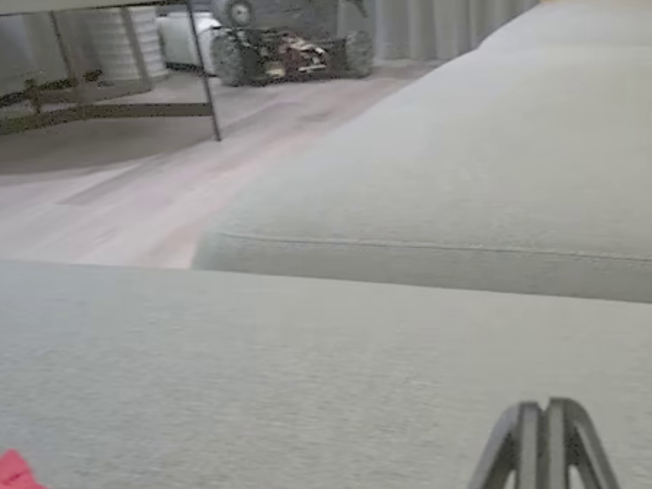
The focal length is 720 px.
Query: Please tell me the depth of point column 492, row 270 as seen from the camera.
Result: 59.2cm
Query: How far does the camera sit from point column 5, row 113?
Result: 326.8cm
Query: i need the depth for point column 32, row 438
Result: 33.4cm
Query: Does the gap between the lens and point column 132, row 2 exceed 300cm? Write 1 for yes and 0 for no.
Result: 0
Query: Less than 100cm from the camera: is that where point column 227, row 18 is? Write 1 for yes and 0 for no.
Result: 0
